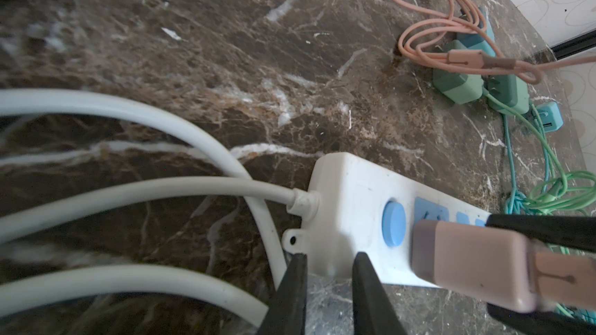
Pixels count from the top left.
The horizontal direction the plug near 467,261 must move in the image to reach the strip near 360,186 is left.
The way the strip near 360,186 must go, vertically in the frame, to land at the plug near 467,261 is down.
